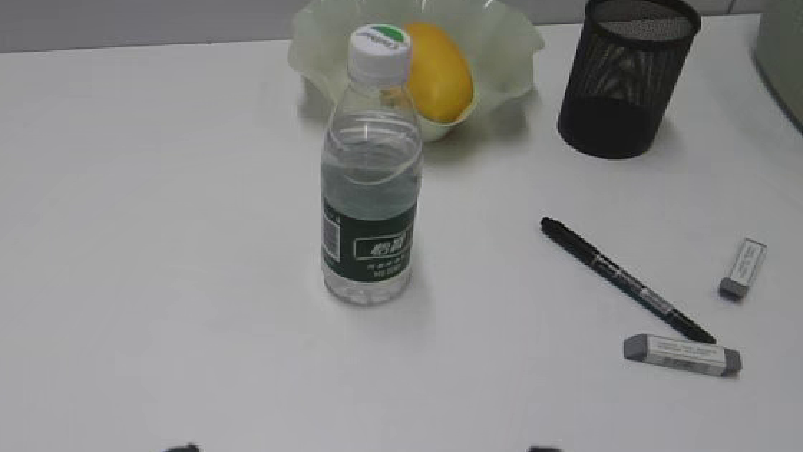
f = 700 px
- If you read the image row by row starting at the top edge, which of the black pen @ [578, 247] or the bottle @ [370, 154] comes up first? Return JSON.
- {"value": "the bottle"}
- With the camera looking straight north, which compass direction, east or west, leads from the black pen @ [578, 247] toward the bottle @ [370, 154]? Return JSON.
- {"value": "west"}
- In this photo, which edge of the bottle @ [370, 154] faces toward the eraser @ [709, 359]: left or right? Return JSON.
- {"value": "right"}
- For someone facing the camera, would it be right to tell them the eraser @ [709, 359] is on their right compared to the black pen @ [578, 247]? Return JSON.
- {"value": "no"}
